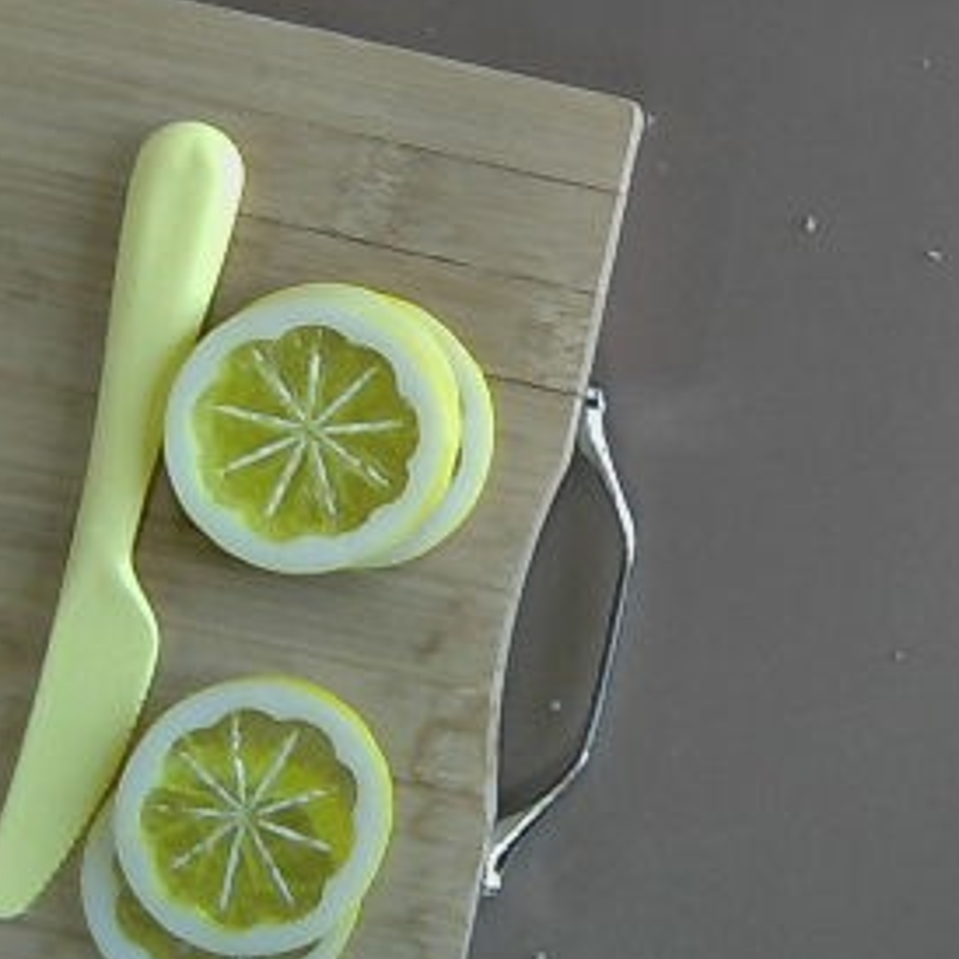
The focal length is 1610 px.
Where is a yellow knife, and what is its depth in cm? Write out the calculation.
Location: (183, 194)
Opposite edges: (41, 890), (206, 127)
Size in pixels = sqrt((206 - 41)**2 + (890 - 127)**2) = 781 px
Physical size ~ 16.8 cm
Depth = focal length * physical size / size in pixels = 1610 * 16.8 / 781 = 34.6 cm
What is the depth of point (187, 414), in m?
0.334
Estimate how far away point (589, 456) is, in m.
0.362
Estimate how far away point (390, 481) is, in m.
0.336
